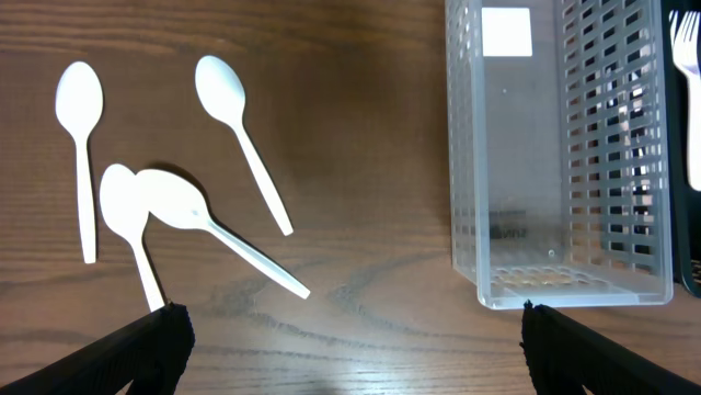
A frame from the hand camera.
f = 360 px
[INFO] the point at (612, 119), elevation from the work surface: 5.5cm.
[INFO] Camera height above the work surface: 30.6cm.
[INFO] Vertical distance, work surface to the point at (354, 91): 0.0cm.
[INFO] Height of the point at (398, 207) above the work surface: 0.0cm.
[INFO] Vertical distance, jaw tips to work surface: 21.0cm.
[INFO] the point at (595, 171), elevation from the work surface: 4.0cm.
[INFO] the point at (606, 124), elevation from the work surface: 5.3cm.
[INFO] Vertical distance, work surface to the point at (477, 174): 8.4cm.
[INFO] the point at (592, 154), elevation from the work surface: 3.8cm.
